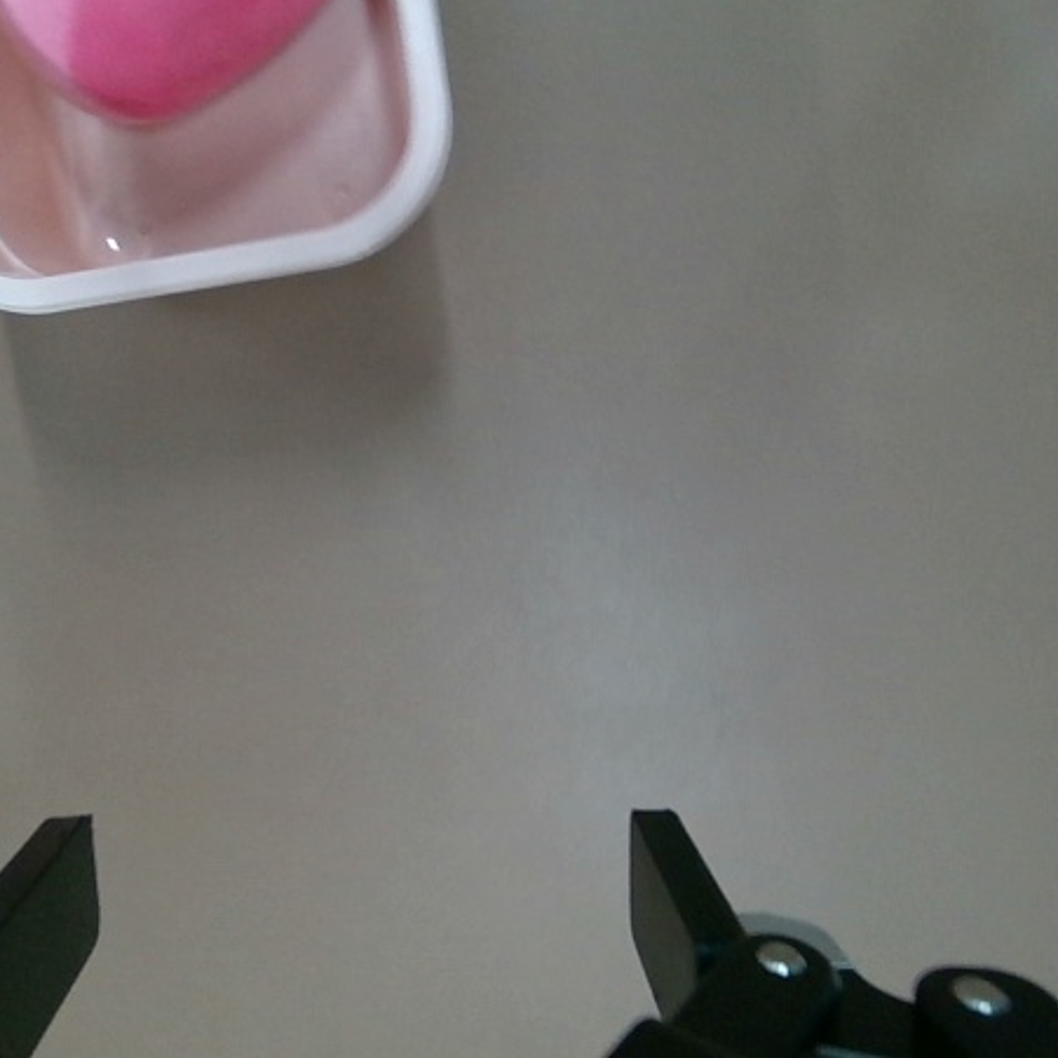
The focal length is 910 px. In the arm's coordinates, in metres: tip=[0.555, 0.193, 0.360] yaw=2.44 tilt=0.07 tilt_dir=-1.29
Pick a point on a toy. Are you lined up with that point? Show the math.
Toy: at (160, 29)
Where the gripper would land: (436, 553)
Gap right in the image ≈ -0.110 m
Gap up in the image ≈ 0.246 m
Image right, in the arm's axes = (cos(yaw), sin(yaw)) = (cos(2.44), sin(2.44)) = (-0.764, 0.645)
Image up, in the arm's axes = (-sin(yaw), cos(yaw)) = (-0.645, -0.764)
Move = gap right × image right + gap up × image up = -0.110 × (-0.764, 0.645) + 0.246 × (-0.645, -0.764) = (-0.075, -0.259) m
New position = tip + move = (0.555, 0.193) + (-0.075, -0.259) = (0.480, -0.066) m
Distance to move = √((-0.075)² + (-0.259)²) = 0.270 m
Lined up (within 0.02 m)? 0.270 ≥ 0.02, so no
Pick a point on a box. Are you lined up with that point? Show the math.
Box: at (137, 275)
Where the gripper would land: (436, 553)
Gap right in the image ≈ -0.115 m
Gap up in the image ≈ 0.137 m
Image right, in the arm's axes = (cos(yaw), sin(yaw)) = (cos(2.44), sin(2.44)) = (-0.764, 0.645)
Image up, in the arm's axes = (-sin(yaw), cos(yaw)) = (-0.645, -0.764)
Move = gap right × image right + gap up × image up = -0.115 × (-0.764, 0.645) + 0.137 × (-0.645, -0.764) = (-0.001, -0.179) m
New position = tip + move = (0.555, 0.193) + (-0.001, -0.179) = (0.554, 0.014) m
Distance to move = √((-0.001)² + (-0.179)²) = 0.179 m
Lined up (within 0.02 m)? 0.179 ≥ 0.02, so no
